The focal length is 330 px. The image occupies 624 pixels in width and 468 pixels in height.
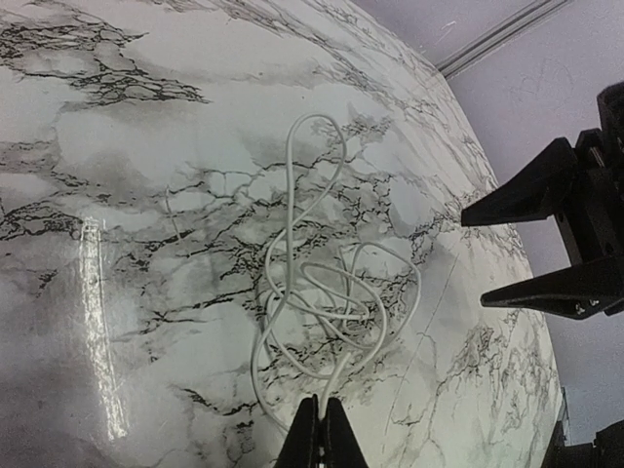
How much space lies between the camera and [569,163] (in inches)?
5.49

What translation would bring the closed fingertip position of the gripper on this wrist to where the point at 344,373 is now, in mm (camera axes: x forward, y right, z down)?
(52, 11, 9)

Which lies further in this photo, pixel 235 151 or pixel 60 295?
pixel 235 151

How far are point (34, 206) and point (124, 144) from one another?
4.5 centimetres

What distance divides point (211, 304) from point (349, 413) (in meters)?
0.081

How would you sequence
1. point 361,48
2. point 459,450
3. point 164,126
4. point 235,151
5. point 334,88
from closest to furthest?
1. point 164,126
2. point 235,151
3. point 459,450
4. point 334,88
5. point 361,48

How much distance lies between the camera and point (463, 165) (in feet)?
1.353

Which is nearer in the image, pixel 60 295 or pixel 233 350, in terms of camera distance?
pixel 60 295

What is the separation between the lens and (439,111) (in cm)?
44.0

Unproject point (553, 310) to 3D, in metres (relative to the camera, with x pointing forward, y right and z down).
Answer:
(0.156, 0.138, 0.041)

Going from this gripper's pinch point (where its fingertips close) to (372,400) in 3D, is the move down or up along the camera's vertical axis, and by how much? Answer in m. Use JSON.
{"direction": "down", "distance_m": 0.027}

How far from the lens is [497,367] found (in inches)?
10.38

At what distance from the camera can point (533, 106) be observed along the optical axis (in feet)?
1.737

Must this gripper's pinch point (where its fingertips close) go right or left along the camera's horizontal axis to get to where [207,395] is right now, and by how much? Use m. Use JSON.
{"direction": "left", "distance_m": 0.040}

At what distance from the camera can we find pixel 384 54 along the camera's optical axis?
1.260ft

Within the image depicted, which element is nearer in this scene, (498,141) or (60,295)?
(60,295)

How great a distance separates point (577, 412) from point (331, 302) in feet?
2.170

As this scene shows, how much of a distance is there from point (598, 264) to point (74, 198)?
0.223m

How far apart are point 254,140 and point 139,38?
3.48 inches

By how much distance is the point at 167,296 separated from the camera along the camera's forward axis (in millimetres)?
106

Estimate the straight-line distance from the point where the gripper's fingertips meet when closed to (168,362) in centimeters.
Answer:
5.3

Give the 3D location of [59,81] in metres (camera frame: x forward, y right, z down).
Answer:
(0.099, -0.110, -0.068)

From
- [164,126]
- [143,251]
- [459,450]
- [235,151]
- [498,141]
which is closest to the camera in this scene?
[143,251]

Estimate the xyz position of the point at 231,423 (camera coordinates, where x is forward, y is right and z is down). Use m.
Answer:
(0.102, -0.031, 0.065)

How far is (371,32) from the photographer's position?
0.397 metres

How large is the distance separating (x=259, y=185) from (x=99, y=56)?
105 millimetres

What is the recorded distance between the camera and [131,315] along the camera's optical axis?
0.312ft
